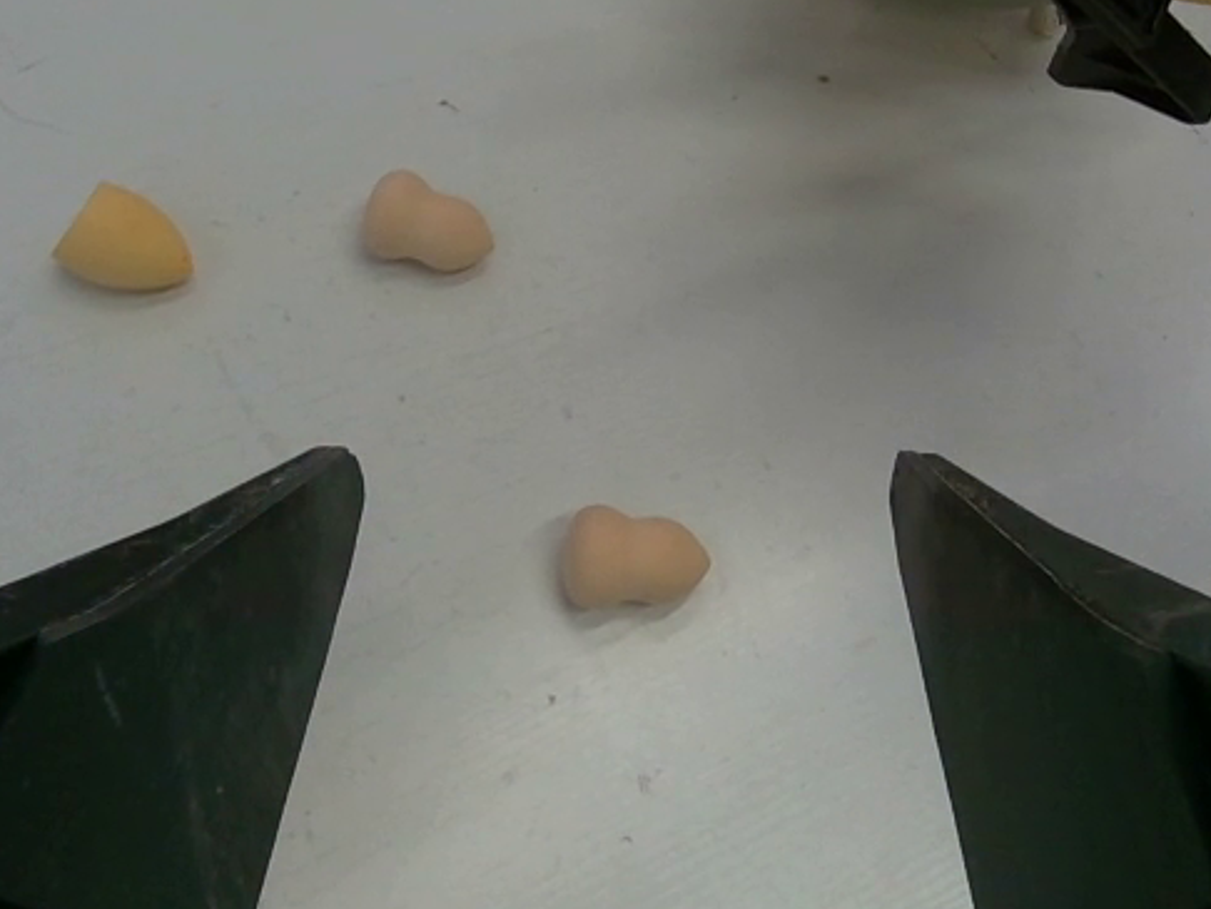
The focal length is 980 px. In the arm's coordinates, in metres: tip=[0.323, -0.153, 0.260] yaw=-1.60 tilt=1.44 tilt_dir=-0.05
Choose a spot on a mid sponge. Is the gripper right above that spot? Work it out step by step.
Mid sponge: pixel (424, 220)
Going straight down, the gripper lands at: (530, 758)
Error right in the image ≈ -0.063 m
Error up in the image ≈ 0.209 m
Image right, in the arm's axes = (cos(yaw), sin(yaw)) = (cos(-1.60), sin(-1.60)) = (-0.029, -1.000)
Image up, in the arm's axes = (-sin(yaw), cos(yaw)) = (1.000, -0.029)
Move = error right · image right + error up · image up = -0.063 · (-0.029, -1.000) + 0.209 · (1.000, -0.029) = (0.211, 0.057) m
New position = tip + move = (0.323, -0.153) + (0.211, 0.057) = (0.534, -0.096) m
Length of the move = √(0.211² + 0.057²) = 0.219 m
Lined up (within 0.02 m)? 0.219 ≥ 0.02, so no
